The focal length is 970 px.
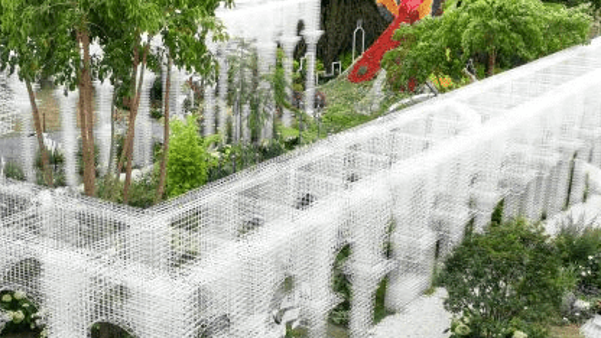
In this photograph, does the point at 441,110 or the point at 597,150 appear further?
the point at 597,150

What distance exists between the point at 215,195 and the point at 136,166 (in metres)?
10.6

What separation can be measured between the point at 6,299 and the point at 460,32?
10.7 meters

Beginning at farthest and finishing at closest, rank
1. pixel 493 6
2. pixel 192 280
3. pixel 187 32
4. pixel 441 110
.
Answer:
1. pixel 493 6
2. pixel 441 110
3. pixel 187 32
4. pixel 192 280

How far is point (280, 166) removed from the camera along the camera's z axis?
1301 centimetres

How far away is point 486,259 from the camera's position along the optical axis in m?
13.5

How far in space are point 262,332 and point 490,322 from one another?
3.81 metres

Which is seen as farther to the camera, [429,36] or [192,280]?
[429,36]

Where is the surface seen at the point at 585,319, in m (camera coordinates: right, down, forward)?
(4.64, 2.51, 16.59)

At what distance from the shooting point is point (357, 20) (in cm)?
3900

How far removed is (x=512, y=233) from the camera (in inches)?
540

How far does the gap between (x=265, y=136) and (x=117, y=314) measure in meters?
12.1

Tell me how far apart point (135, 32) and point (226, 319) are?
4.16m

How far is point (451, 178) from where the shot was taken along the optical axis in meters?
15.6

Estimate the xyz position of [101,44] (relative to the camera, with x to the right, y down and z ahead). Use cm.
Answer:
(-286, -180, 1393)

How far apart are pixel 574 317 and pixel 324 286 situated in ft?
17.4

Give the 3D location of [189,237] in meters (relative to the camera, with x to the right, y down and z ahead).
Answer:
(-1.28, 0.79, 11.16)

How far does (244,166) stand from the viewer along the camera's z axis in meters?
20.0

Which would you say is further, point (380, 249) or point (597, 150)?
point (597, 150)

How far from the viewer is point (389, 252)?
1690cm

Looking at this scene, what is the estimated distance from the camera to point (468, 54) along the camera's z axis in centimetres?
2058

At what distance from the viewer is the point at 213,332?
471 inches

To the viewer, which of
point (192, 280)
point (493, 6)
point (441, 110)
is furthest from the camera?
point (493, 6)
